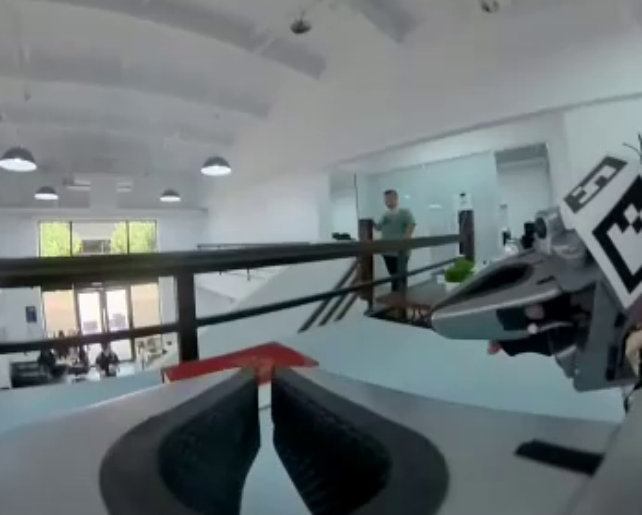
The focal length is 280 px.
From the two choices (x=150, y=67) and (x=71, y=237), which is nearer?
(x=150, y=67)

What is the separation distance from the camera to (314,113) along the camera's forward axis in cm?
449.6

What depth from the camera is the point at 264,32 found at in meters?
3.10

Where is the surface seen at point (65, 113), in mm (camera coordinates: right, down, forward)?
(-4336, -2501, 3179)

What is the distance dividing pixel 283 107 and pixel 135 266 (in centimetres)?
515.4

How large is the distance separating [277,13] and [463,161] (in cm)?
394.0

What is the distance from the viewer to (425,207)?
533.0 cm

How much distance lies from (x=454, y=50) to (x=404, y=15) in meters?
0.78

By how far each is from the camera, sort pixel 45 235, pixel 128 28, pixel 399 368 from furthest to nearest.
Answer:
pixel 45 235, pixel 128 28, pixel 399 368

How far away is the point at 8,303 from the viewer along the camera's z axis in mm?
3847

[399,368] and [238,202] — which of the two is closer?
[399,368]

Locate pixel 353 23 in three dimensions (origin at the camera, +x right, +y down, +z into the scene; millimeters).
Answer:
(557, -3054, 3008)

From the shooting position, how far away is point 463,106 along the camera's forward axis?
301.0cm

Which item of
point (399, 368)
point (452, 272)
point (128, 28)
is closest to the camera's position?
point (399, 368)

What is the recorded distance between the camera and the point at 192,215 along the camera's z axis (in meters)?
5.92

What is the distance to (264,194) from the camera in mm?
5667

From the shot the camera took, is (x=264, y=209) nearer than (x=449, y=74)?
No

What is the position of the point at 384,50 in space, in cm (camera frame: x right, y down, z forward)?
(104.6, -297.1, 349.5)

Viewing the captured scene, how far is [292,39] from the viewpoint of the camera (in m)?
3.32

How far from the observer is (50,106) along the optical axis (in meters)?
2.91

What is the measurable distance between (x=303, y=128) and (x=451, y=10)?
9.732ft

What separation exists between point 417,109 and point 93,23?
4.34m

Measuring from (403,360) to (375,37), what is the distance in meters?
4.32
